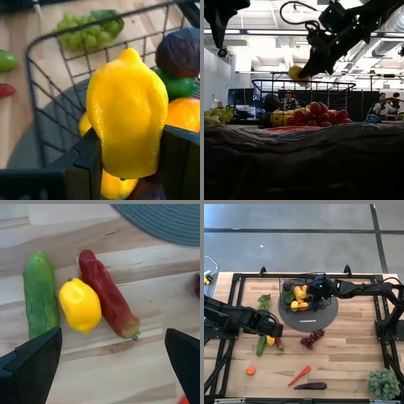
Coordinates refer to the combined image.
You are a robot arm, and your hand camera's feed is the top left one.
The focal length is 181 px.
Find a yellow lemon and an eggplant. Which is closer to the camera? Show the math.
Yellow lemon: at (128, 105), depth ≈ 8.5 cm
Eggplant: at (184, 51), depth ≈ 19.5 cm
Depths: 8.5 < 19.5
Closer to the camera: yellow lemon
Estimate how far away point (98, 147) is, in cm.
7.7
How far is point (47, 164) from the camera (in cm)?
11.8
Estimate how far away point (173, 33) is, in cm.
20.5
